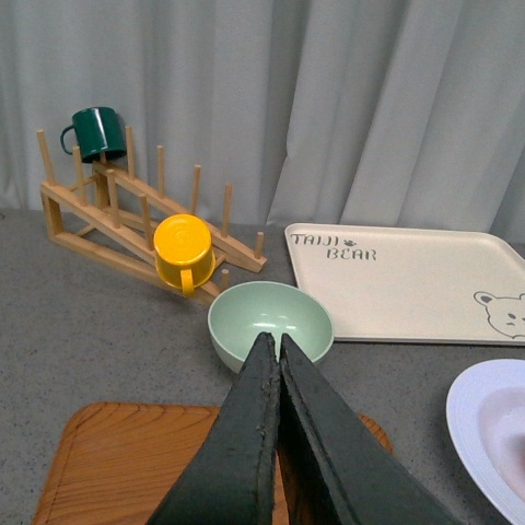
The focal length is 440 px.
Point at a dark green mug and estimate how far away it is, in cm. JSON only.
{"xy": [96, 131], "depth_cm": 64.9}
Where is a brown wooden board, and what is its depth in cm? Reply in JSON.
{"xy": [130, 458], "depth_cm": 37.6}
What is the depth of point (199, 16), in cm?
58.7
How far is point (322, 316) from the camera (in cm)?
48.7
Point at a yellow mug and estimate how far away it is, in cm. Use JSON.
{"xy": [183, 251], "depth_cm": 49.4}
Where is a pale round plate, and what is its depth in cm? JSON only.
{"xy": [490, 421], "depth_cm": 43.0}
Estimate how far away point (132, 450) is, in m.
0.38
